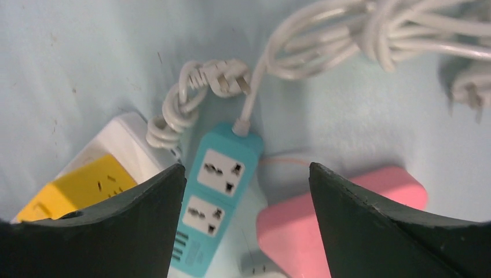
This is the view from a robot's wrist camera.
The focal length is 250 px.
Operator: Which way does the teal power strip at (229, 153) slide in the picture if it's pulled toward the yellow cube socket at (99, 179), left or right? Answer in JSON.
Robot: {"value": "left"}
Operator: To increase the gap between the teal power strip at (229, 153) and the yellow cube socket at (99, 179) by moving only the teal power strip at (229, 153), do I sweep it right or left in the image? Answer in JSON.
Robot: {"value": "right"}
